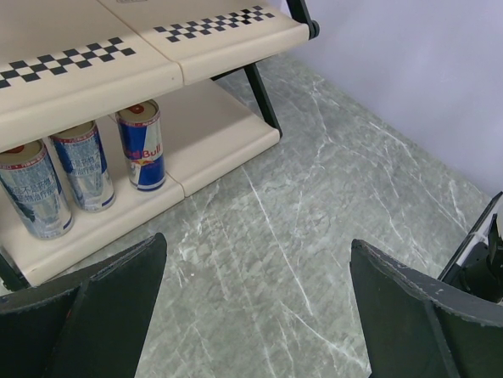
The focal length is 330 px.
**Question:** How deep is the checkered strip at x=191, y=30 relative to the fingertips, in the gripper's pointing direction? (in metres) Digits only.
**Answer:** 0.348

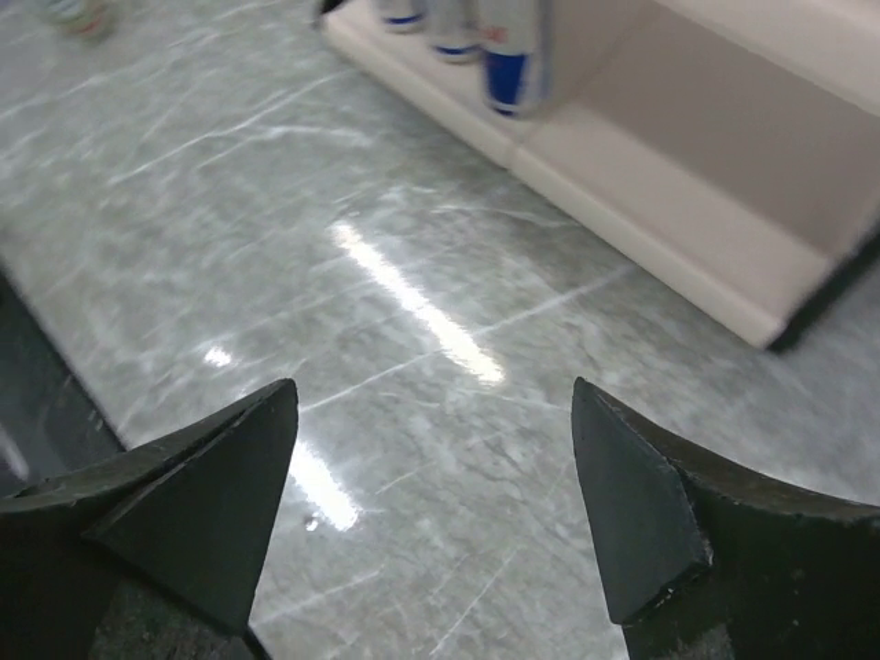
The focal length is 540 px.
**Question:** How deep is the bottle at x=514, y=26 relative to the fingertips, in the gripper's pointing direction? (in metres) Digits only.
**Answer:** 0.294

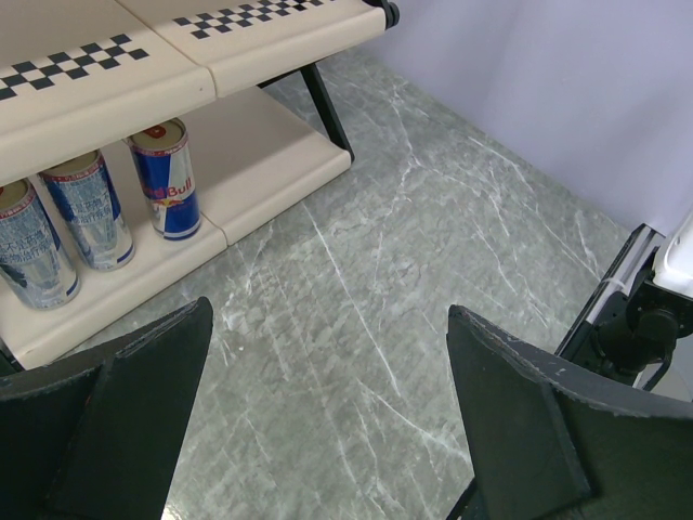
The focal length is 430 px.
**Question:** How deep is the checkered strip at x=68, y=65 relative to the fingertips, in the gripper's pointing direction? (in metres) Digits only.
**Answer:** 0.224

